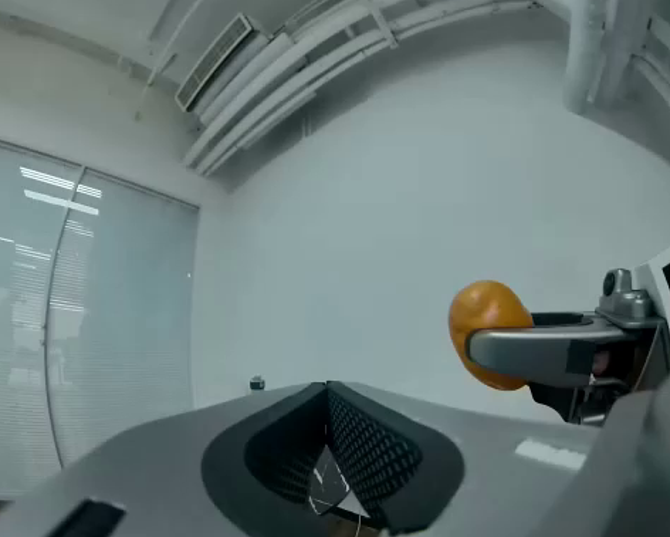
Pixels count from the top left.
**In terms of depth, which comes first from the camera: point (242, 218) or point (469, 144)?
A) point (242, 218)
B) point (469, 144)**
B

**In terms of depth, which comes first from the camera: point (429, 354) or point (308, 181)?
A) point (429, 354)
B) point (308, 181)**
A

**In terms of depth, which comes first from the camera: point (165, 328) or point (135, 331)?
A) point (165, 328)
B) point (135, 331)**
B

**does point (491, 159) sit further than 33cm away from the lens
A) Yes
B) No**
A

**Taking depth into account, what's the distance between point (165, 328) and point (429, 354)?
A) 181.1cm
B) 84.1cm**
A

